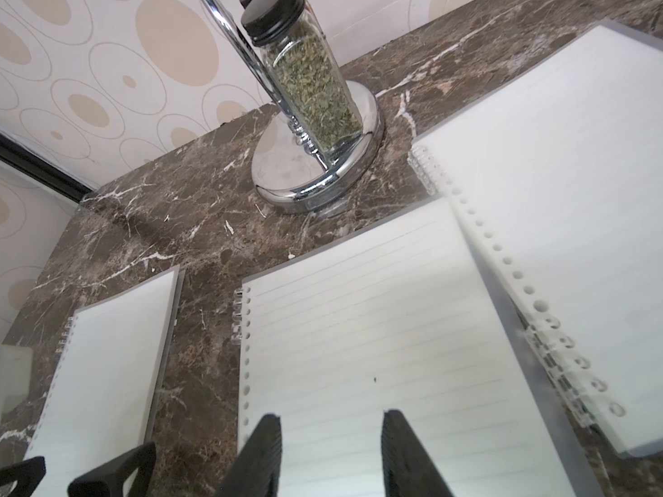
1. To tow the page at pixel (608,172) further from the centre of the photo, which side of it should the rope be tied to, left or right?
right
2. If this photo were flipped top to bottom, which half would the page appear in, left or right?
right
